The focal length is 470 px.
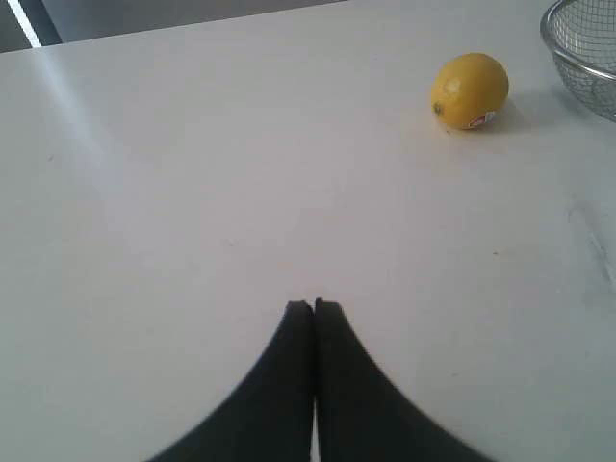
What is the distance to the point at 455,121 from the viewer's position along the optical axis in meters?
0.38

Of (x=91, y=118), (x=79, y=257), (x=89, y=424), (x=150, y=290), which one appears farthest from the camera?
(x=91, y=118)

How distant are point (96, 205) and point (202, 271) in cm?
12.6

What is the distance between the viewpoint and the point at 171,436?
229mm

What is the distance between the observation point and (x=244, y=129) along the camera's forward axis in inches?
17.38

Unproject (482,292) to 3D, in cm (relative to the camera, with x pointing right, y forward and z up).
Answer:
(10.1, 27.4, -4.7)

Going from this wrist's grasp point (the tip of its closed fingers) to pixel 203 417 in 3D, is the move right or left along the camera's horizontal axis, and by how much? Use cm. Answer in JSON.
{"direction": "left", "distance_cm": 5.2}

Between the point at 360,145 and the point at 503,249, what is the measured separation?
0.15 m

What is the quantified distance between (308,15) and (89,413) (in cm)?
55.4

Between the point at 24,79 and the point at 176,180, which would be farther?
the point at 24,79

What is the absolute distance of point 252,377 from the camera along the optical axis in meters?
0.08

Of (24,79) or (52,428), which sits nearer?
(52,428)

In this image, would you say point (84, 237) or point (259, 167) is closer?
point (84, 237)

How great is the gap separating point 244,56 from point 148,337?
0.39m

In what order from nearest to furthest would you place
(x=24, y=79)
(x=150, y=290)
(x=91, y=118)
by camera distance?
(x=150, y=290) < (x=91, y=118) < (x=24, y=79)

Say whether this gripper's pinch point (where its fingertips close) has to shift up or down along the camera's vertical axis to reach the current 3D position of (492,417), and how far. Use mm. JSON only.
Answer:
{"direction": "down", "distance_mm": 64}

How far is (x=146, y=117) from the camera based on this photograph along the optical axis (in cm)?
47.9

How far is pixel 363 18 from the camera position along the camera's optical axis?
61.1cm

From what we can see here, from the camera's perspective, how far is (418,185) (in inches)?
13.91

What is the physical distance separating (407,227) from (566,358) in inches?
4.71

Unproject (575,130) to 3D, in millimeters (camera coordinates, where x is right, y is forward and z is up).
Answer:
(214, 382, 63)

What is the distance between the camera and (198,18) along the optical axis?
104.1cm

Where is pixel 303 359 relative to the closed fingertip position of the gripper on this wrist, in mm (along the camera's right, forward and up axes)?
(-2, -32, 4)

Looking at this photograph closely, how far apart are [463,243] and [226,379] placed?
167 mm

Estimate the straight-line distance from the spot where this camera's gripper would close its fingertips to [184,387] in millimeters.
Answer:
156

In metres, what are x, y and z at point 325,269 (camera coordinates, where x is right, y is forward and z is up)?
(0.012, 0.299, -0.038)

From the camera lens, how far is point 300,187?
36.6cm
